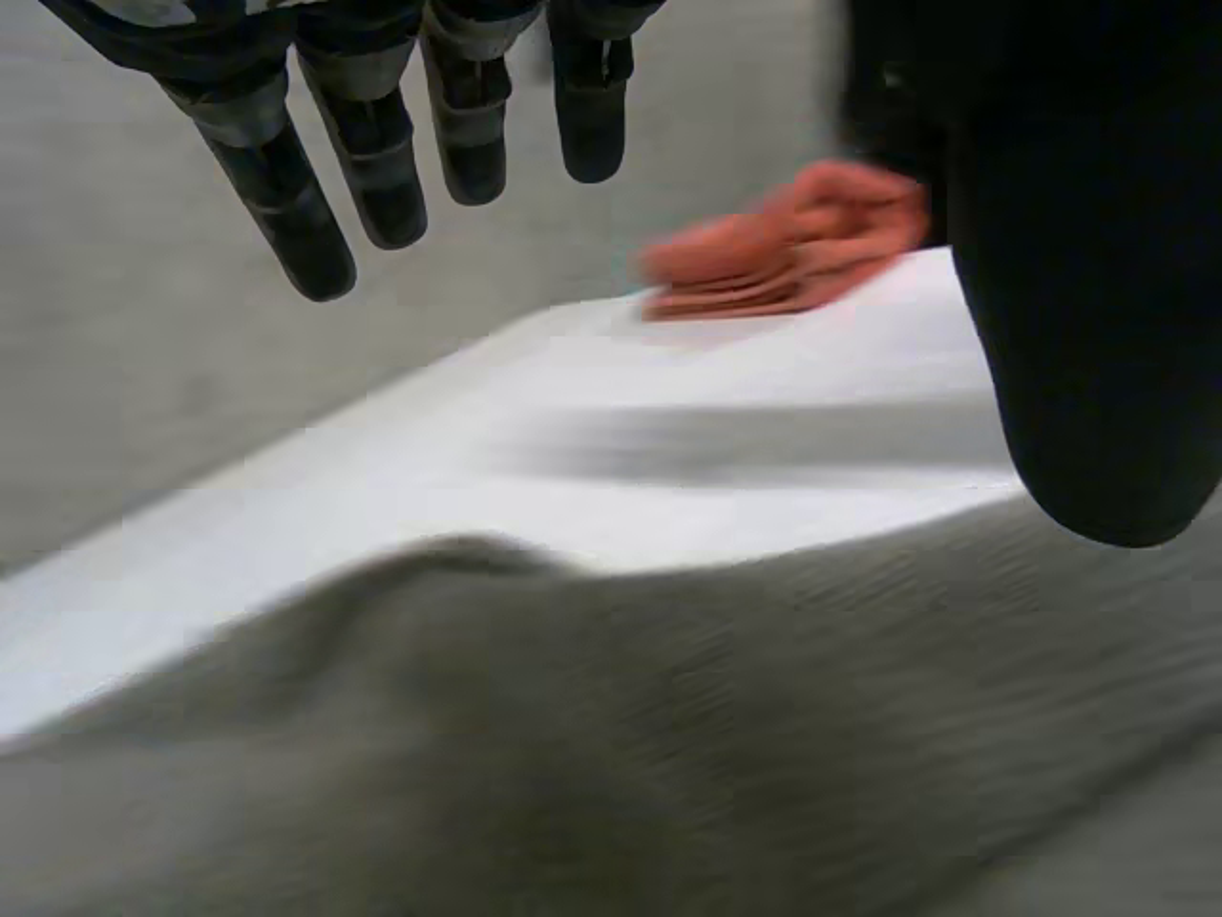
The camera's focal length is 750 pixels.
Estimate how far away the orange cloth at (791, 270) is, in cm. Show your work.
Real span: about 9.2 cm
Edge pixels: (760, 208), (811, 309)
Span in pixels = sqrt((811 - 760)^2 + (309 - 208)^2) = 113 px
Distance = focal length * real span / span in pixels = 750 * 9.2 / 113 = 61.1 cm
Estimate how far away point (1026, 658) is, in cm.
20.2
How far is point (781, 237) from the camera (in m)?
0.58
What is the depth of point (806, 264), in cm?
57.4
